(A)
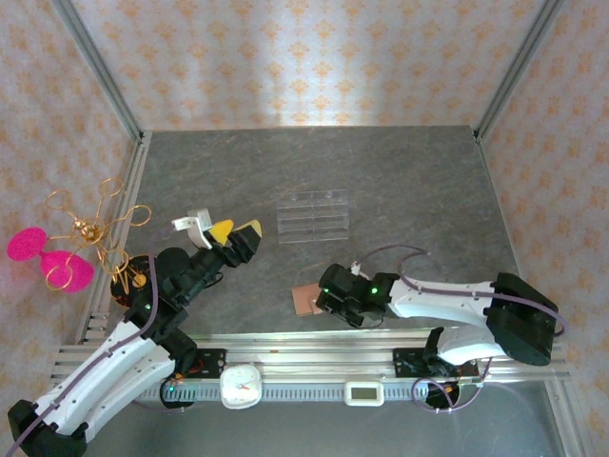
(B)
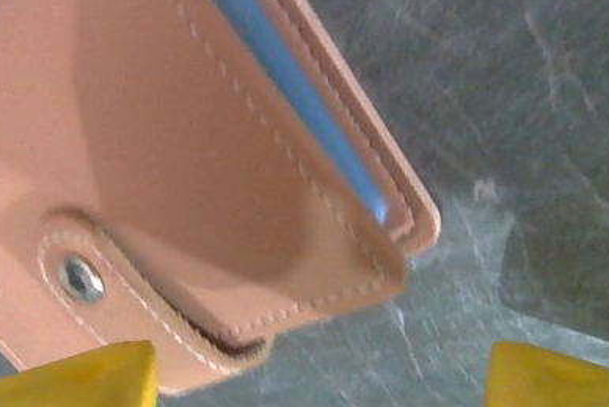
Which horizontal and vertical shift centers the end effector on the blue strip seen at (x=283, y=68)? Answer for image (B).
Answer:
0.2 inches to the left, 1.6 inches up
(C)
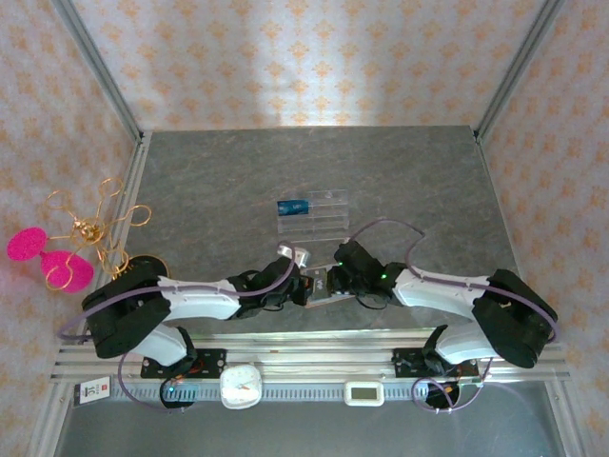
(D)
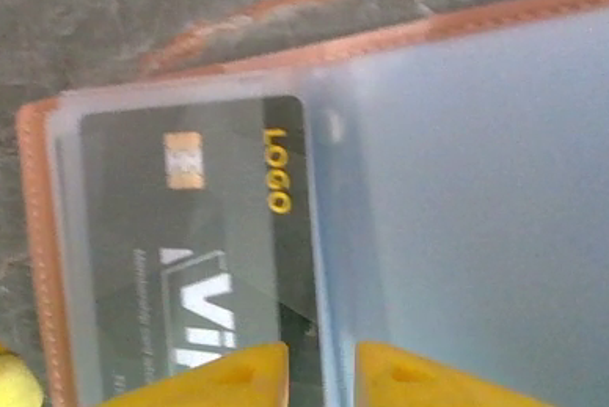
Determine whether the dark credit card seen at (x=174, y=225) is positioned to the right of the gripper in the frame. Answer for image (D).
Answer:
no
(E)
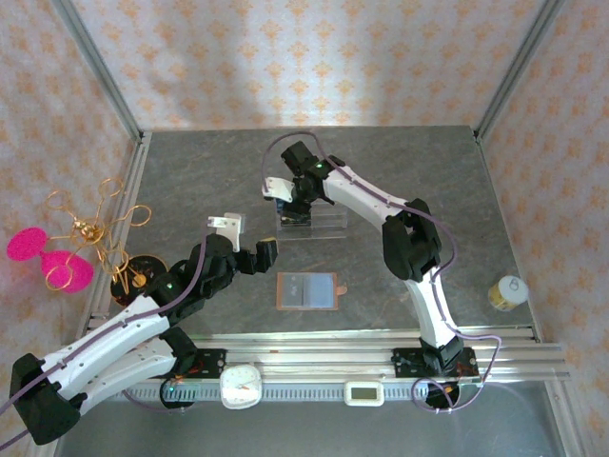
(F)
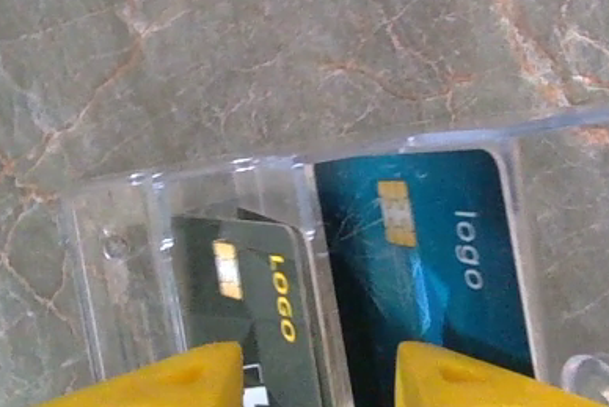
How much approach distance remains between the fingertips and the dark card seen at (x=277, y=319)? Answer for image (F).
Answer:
0.6 inches
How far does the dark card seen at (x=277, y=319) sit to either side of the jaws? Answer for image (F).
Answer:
0.3 inches to the left
